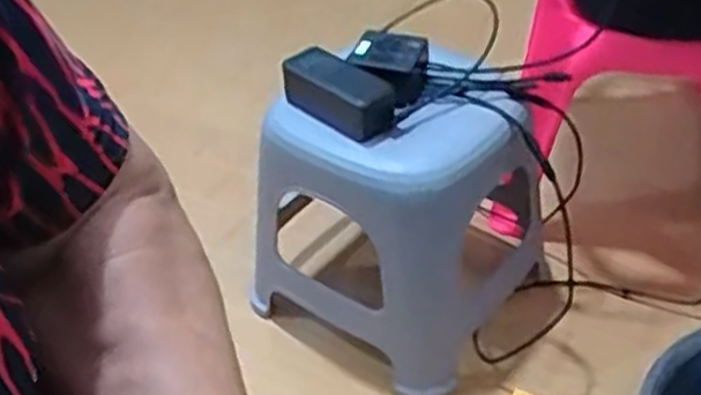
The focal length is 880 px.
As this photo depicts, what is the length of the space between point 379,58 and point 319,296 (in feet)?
0.97

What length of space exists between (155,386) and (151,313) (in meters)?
0.03

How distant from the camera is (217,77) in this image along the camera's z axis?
2.05m

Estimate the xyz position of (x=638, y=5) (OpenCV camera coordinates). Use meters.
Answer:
(0.343, -0.229, 1.052)

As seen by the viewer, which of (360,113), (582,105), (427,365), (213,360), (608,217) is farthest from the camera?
(582,105)

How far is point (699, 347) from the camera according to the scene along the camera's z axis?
1.02 metres

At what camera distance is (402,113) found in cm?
97.4

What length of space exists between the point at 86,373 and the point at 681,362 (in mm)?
886

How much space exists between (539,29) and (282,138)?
1.328 feet

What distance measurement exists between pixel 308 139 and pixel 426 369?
304 mm

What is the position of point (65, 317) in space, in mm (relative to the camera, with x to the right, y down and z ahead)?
(-108, 45, 332)

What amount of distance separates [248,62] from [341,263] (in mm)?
912

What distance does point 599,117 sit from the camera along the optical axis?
5.006 feet

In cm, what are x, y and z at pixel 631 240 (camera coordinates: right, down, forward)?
(40.2, 6.2, 125.9)

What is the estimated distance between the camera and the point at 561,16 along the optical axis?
3.692ft

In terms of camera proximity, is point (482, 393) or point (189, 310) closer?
point (189, 310)

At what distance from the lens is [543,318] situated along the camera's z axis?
3.864 feet

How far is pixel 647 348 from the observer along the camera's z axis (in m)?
1.09

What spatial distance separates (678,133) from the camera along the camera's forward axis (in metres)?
1.46

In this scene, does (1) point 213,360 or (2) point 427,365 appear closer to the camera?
(1) point 213,360

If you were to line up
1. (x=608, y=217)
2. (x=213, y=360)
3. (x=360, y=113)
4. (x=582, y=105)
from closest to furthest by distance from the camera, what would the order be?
(x=213, y=360)
(x=360, y=113)
(x=608, y=217)
(x=582, y=105)

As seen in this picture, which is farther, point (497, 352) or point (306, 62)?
point (497, 352)

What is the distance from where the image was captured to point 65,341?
1.079ft
